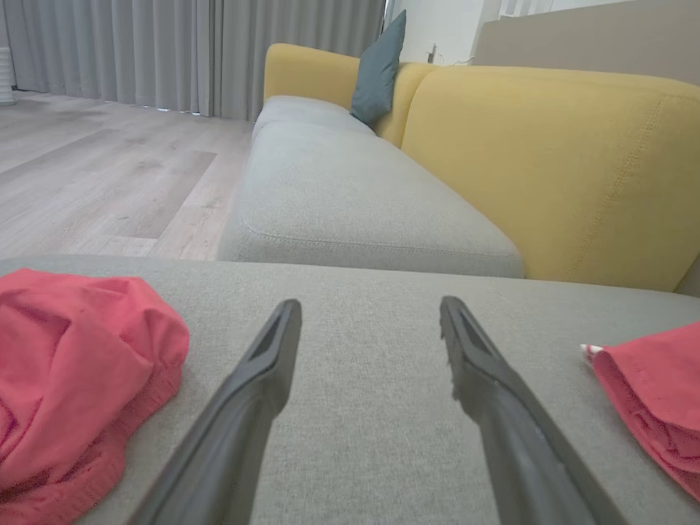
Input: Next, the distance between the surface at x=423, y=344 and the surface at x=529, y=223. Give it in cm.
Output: ~54.9cm.
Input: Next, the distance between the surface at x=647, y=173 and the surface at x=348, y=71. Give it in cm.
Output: ~236.7cm.
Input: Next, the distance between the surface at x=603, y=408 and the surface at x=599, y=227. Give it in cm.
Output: ~45.1cm.
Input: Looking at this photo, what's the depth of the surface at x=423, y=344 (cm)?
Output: ~29.6cm.
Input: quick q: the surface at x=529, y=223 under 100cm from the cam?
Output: Yes.
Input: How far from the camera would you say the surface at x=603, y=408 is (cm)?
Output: ~25.5cm.
